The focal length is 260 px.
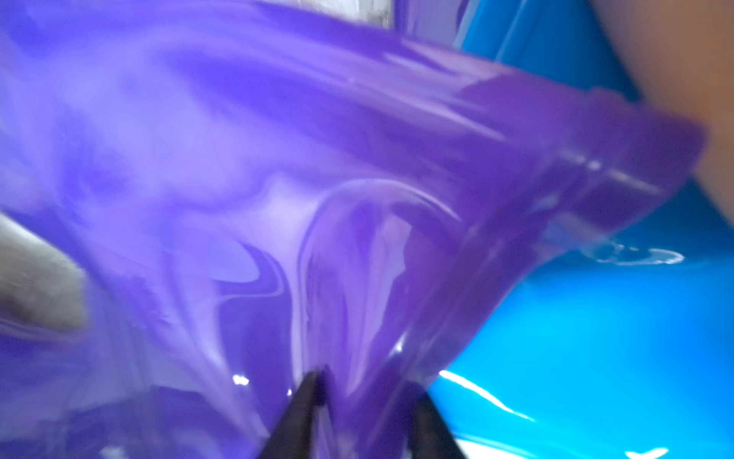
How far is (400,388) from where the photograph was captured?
73 mm

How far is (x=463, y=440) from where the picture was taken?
0.152m

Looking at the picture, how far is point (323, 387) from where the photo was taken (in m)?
0.092

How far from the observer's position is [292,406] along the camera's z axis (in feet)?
0.243

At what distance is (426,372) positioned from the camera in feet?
0.290

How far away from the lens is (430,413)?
2.75 inches

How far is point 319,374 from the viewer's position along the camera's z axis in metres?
0.093

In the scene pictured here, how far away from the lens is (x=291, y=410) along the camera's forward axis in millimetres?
72
